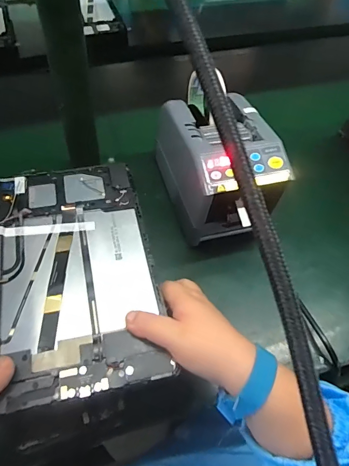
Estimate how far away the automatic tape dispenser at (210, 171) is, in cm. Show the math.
Opposite edges: (191, 72), (251, 231)
Real size ≈ 21.9 cm
Size in the image = √((251 - 191)² + (231 - 72)²) = 170 px
Focal length ≈ 360 px
Depth = focal length × real size / size in the image = 360 × 21.9 / 170 = 46.4 cm
